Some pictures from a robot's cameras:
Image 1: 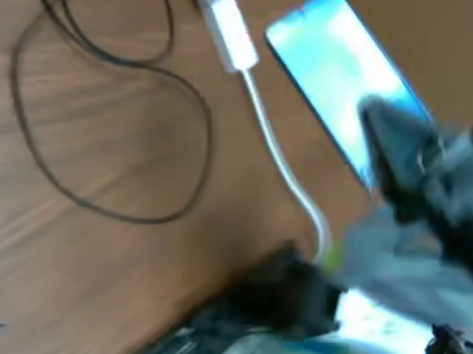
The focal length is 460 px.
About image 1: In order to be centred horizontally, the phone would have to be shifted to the left.
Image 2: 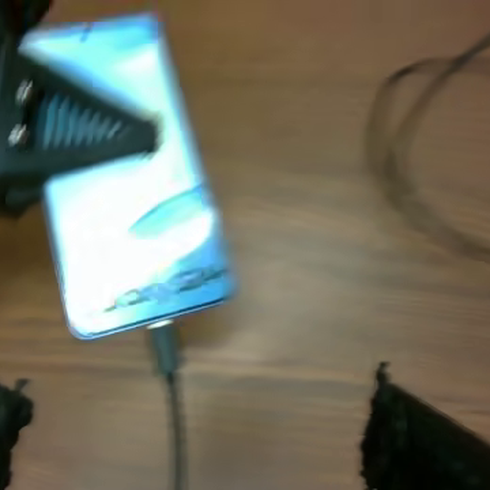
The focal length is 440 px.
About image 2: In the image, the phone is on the left.
